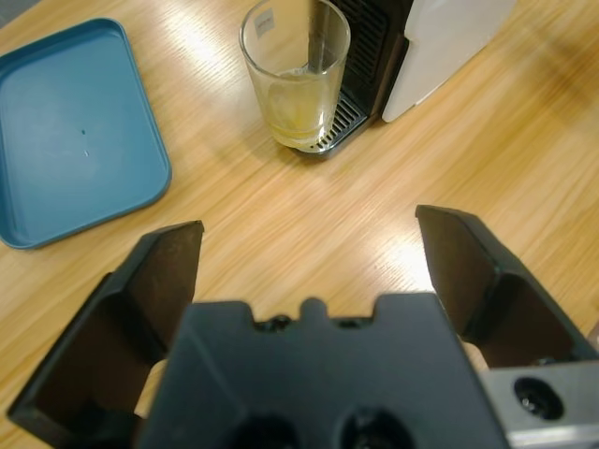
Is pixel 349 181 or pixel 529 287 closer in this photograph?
pixel 529 287

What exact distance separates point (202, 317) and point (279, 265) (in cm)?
19.6

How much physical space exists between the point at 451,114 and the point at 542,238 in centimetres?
14.9

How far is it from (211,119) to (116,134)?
0.095m

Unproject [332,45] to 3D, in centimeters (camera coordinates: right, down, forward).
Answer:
(2.1, -15.1, 21.2)

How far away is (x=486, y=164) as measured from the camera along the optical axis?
275mm

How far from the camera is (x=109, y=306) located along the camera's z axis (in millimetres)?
70

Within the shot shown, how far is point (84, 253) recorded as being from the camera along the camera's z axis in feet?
0.826

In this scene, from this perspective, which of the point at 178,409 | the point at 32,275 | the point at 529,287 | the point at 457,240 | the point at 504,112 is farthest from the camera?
the point at 504,112

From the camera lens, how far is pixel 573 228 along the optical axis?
0.262m

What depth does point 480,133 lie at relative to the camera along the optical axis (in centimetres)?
28.2

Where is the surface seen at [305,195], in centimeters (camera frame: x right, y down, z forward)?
(0.0, -4.6, 26.6)

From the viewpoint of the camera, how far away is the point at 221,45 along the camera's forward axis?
30.2 cm

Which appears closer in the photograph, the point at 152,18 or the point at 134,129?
the point at 134,129

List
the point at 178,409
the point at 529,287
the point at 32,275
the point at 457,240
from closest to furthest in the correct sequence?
the point at 178,409 → the point at 529,287 → the point at 457,240 → the point at 32,275

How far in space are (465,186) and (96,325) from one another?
298 millimetres

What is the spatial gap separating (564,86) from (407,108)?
0.619 feet

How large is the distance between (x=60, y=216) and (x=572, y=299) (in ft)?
1.570

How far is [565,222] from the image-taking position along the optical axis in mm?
263

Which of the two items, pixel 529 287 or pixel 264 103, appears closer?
pixel 529 287

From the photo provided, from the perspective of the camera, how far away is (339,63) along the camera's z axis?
7.09 inches

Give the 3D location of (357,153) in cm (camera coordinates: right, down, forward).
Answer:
(5.1, -8.8, 27.6)

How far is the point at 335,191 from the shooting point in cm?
26.7
